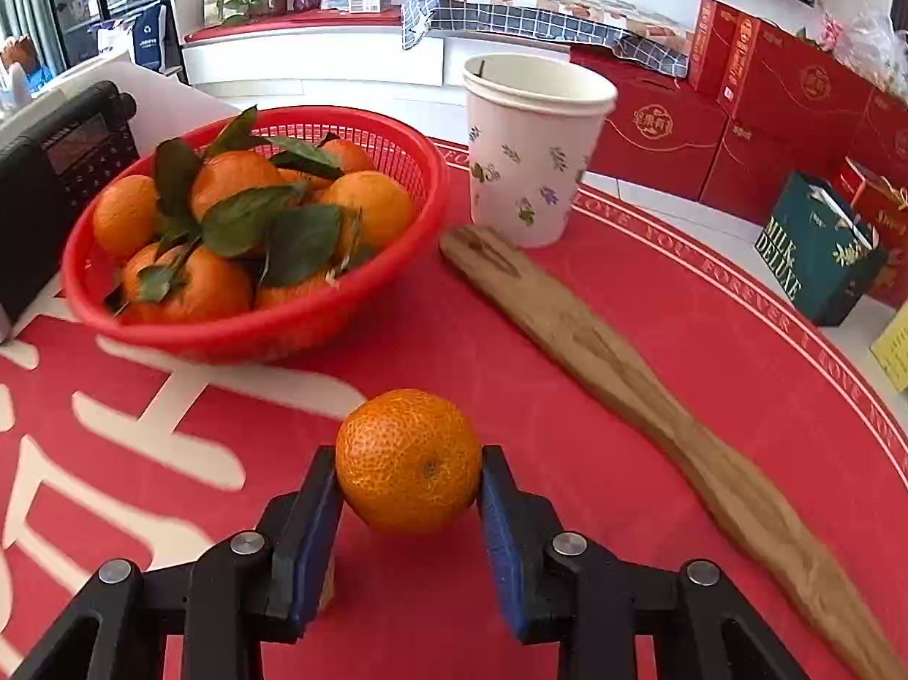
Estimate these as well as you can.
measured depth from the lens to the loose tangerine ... 97 mm
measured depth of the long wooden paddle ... 152 mm
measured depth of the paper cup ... 172 mm
